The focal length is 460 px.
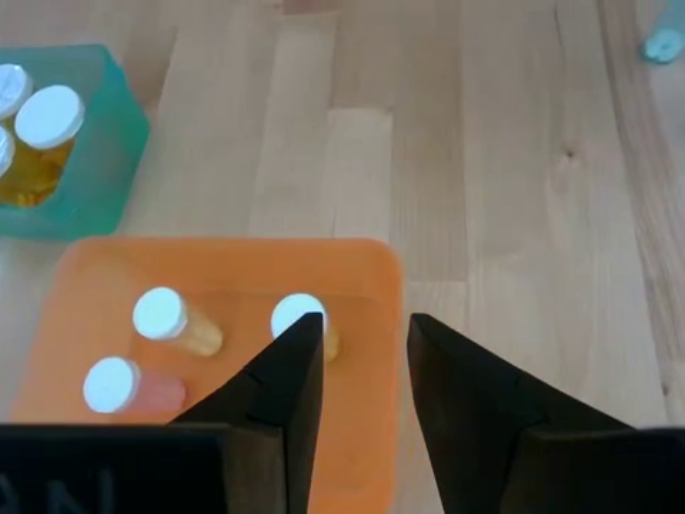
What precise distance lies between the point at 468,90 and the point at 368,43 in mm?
91

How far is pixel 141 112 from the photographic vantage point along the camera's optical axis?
1.138ft

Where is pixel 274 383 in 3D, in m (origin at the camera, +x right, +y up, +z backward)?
(-0.011, -0.019, -0.071)

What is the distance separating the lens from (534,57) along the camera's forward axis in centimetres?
33.6

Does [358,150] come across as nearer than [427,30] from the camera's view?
Yes

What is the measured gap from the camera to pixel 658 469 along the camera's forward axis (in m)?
0.04

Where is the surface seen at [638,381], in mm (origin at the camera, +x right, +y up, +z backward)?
(155, -65, -246)

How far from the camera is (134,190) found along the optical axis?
1.127 ft

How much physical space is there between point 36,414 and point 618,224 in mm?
340

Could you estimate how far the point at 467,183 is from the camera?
30.5 centimetres

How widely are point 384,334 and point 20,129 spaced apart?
10.50 inches

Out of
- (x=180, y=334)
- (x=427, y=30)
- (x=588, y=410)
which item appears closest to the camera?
(x=588, y=410)

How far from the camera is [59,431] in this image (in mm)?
35

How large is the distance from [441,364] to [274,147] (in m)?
0.28

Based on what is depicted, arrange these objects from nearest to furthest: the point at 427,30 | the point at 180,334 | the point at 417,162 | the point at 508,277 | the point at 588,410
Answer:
the point at 588,410 → the point at 180,334 → the point at 508,277 → the point at 417,162 → the point at 427,30

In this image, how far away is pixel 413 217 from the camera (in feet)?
0.99

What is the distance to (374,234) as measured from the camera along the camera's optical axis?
0.986 feet

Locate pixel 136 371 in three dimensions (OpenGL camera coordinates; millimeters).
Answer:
(-101, -56, -221)

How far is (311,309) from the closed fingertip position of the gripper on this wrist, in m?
0.11

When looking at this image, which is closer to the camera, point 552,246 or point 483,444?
point 483,444

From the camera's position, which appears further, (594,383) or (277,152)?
(277,152)

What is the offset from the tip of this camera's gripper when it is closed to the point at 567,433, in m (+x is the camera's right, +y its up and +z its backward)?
(0.022, -0.001, 0.052)

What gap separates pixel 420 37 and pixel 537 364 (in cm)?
25.4

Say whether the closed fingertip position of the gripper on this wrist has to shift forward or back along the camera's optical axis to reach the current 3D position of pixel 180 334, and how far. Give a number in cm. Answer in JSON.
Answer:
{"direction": "forward", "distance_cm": 12.3}

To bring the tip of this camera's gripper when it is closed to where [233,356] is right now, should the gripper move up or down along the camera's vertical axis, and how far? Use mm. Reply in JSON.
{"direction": "down", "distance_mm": 41}

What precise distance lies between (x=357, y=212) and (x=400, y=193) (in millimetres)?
31

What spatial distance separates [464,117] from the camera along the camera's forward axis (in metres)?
0.33
